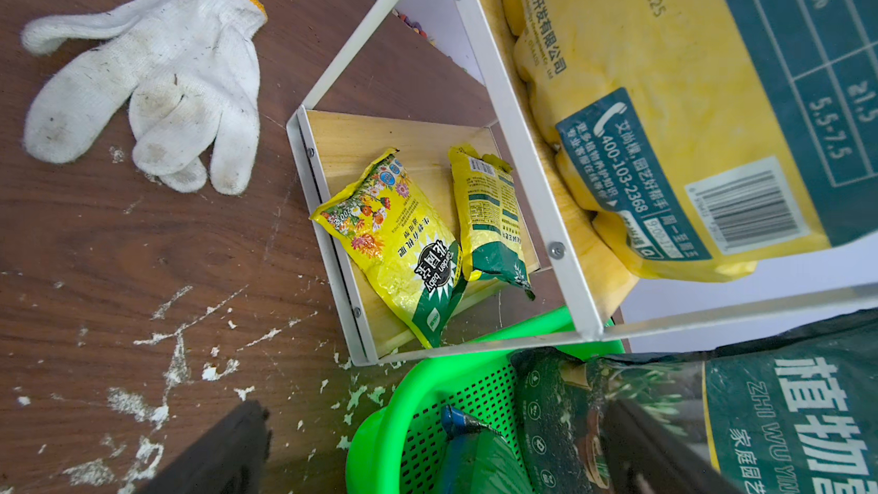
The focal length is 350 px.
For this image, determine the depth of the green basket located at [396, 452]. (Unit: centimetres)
around 18 cm
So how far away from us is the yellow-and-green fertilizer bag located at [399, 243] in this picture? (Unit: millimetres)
around 287 mm
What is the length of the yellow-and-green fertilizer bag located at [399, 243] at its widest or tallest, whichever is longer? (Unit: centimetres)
around 14 cm
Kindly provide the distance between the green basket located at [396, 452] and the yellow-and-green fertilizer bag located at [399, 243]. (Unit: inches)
around 6 in
